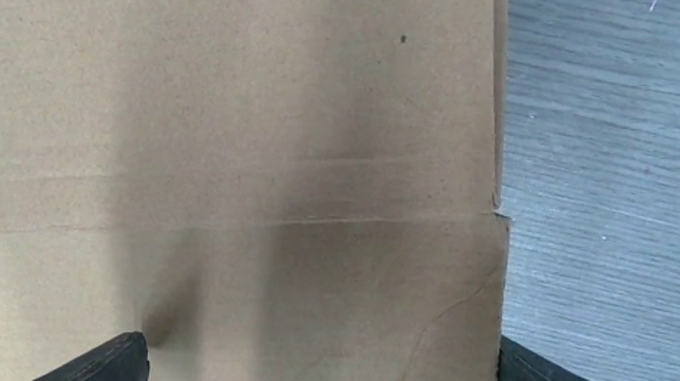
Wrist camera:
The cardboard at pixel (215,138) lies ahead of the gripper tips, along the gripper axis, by 1 inch.
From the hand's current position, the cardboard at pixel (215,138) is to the left.
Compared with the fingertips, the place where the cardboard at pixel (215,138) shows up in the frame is higher.
